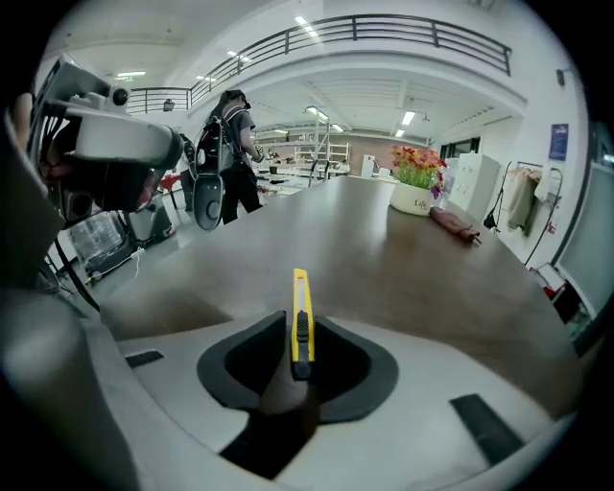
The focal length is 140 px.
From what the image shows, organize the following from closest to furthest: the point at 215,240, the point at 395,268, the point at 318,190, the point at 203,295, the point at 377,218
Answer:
1. the point at 203,295
2. the point at 395,268
3. the point at 215,240
4. the point at 377,218
5. the point at 318,190

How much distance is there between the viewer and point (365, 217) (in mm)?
333

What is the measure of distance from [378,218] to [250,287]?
0.324 metres

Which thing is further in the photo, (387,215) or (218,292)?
(387,215)

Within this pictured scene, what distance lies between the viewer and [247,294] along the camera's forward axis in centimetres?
14.5

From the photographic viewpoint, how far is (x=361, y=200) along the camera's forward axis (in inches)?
17.73

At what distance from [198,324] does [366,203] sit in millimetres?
477

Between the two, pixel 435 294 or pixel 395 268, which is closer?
pixel 435 294

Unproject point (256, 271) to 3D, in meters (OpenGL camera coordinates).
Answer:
(-0.059, -0.033, -0.174)

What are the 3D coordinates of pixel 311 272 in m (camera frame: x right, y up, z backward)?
(0.009, -0.034, -0.175)

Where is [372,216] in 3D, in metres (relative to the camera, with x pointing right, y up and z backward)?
(0.173, 0.073, -0.341)

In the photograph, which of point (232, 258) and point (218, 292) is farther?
point (232, 258)

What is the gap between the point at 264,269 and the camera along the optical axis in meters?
0.177

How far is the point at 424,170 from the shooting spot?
0.974 ft

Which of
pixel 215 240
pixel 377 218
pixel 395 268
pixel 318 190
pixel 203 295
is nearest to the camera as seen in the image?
pixel 203 295

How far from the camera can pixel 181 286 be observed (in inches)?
5.71

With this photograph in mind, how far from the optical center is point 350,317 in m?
0.131

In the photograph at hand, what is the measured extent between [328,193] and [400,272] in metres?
0.406

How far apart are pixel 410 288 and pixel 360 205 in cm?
30.5

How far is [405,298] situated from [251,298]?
17.0cm

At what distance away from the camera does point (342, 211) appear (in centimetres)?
35.6

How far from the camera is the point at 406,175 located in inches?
13.78

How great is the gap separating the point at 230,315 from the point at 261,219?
220 millimetres
